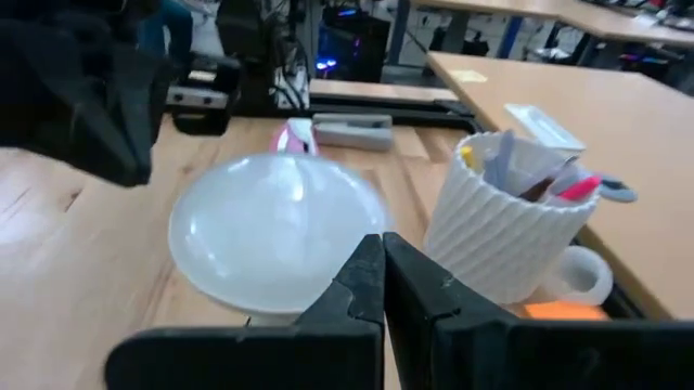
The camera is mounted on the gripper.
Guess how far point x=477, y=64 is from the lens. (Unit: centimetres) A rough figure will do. 99 cm
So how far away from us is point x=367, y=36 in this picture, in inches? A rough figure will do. 90 in
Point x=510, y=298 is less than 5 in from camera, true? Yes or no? no
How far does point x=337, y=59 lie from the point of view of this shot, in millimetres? 2313 mm
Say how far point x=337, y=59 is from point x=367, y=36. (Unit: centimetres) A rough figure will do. 24 cm
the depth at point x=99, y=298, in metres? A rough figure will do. 0.29 m
